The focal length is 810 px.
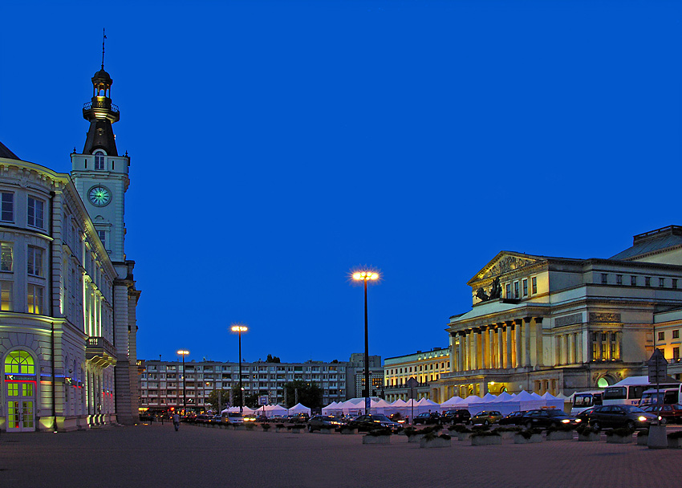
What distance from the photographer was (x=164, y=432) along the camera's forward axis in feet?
208

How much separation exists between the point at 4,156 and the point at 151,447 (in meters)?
25.0

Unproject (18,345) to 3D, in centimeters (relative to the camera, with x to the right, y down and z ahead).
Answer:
(-1965, 619, 4938)

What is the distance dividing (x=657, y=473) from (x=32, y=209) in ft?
137

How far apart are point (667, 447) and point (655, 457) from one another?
4509 mm

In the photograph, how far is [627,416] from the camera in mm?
47406

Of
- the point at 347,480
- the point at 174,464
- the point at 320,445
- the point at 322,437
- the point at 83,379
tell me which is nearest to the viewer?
the point at 347,480

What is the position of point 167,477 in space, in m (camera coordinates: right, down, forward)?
(-4.31, 5.80, 20.09)

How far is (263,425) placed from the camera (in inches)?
2493

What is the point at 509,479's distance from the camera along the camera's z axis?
19406 mm

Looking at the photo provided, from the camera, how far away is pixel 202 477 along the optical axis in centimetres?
2006

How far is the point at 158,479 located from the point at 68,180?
37.7 m

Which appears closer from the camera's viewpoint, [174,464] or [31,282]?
[174,464]

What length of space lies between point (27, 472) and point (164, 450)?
12216mm

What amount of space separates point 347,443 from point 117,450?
37.9ft

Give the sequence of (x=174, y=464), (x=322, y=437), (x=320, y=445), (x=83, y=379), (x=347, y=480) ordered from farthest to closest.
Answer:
(x=83, y=379), (x=322, y=437), (x=320, y=445), (x=174, y=464), (x=347, y=480)

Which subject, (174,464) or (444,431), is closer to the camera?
(174,464)

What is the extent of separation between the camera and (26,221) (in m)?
50.3

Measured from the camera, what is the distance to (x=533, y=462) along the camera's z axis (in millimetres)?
24812

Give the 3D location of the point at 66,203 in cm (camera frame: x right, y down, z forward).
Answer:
(-1895, -280, 5600)

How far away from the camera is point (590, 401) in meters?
79.2

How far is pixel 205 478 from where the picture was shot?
19859 mm

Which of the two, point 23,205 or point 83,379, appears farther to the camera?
point 83,379
